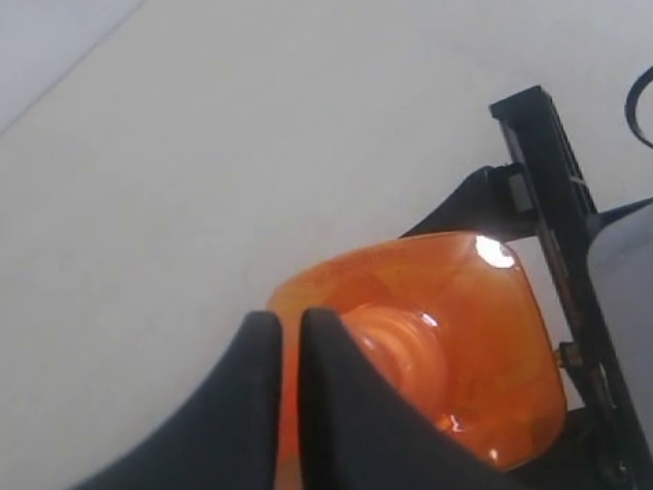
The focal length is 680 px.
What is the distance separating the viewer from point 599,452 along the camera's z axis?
0.202 m

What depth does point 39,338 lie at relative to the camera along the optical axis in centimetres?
42.7

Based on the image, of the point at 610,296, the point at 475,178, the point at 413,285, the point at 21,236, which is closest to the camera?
the point at 610,296

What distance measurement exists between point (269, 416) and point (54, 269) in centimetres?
40.1

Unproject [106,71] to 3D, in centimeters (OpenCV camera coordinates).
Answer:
(-16.6, -13.2, 50.2)

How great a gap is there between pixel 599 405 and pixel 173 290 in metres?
0.292

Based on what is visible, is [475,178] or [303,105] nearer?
[475,178]

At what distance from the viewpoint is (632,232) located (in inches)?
5.99

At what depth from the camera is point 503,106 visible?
0.771ft

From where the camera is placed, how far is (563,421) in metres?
0.188

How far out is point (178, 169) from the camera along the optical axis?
18.38 inches

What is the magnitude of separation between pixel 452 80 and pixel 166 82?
0.208 metres

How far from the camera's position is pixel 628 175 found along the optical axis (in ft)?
1.436

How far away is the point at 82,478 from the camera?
1.294 feet

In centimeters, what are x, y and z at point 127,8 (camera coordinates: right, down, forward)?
(-15.5, -18.4, 51.8)

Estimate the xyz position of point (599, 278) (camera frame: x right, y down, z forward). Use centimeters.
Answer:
(6.1, 0.7, 15.7)

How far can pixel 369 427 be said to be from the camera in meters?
0.079

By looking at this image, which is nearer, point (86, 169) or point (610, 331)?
point (610, 331)

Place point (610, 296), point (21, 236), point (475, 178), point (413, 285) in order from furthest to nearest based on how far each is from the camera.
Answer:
point (21, 236)
point (475, 178)
point (413, 285)
point (610, 296)

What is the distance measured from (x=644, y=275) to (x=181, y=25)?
443 millimetres

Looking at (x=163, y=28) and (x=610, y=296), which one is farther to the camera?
(x=163, y=28)

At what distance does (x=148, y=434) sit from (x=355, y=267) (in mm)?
262

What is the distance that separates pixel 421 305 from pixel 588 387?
0.188ft
